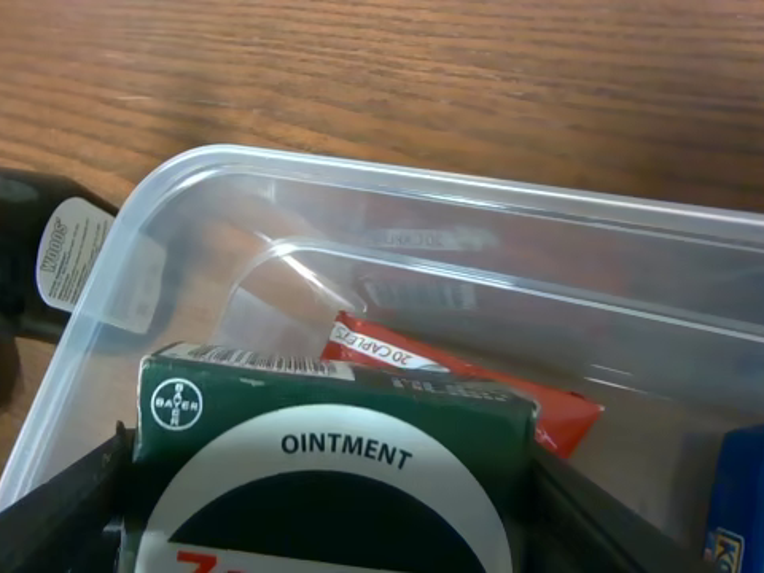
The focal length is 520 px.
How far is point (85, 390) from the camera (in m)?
0.09
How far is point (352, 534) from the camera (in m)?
0.08
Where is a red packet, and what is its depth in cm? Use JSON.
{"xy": [363, 343], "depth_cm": 13.8}
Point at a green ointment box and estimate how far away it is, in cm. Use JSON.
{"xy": [320, 467], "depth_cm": 7.6}
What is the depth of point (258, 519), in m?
0.08
